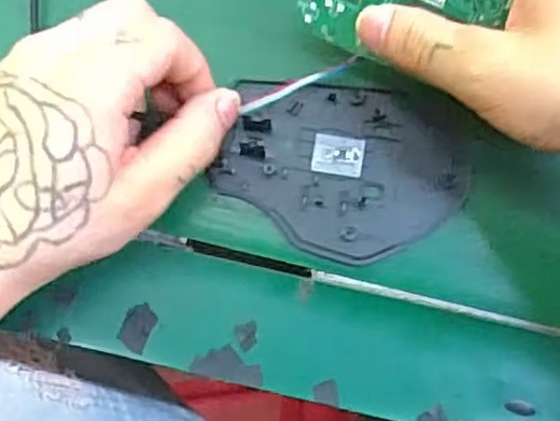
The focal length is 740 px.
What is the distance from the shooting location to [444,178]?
0.32 m

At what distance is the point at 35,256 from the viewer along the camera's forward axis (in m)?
0.25

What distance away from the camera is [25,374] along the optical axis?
1.579 feet

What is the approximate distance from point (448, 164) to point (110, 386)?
294mm

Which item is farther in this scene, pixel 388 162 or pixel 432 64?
pixel 388 162

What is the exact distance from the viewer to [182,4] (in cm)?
34.2

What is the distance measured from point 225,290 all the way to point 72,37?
0.12m

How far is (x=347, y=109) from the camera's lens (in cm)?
32.4

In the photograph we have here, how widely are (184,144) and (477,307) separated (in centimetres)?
14.7

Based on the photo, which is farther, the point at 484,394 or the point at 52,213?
the point at 484,394

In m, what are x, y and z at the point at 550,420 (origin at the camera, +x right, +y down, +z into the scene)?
(0.115, 0.089, 0.306)

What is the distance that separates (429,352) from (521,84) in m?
0.12

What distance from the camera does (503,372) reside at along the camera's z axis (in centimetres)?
30.7

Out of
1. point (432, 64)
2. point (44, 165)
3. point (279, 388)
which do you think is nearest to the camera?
point (44, 165)

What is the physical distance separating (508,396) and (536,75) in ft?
0.45

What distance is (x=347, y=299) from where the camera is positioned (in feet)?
1.03

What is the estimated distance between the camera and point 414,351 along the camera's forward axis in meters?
0.31

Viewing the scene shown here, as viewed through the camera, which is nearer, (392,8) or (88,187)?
(88,187)

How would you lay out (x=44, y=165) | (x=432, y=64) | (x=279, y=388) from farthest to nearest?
(x=279, y=388) → (x=432, y=64) → (x=44, y=165)

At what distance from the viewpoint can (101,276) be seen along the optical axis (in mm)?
313

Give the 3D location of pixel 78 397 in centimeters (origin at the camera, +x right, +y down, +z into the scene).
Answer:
(-13.6, 12.6, 48.4)

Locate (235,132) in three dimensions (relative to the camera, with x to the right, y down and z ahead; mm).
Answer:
(-19, -33, 321)

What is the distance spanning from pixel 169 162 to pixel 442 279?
13.0 centimetres
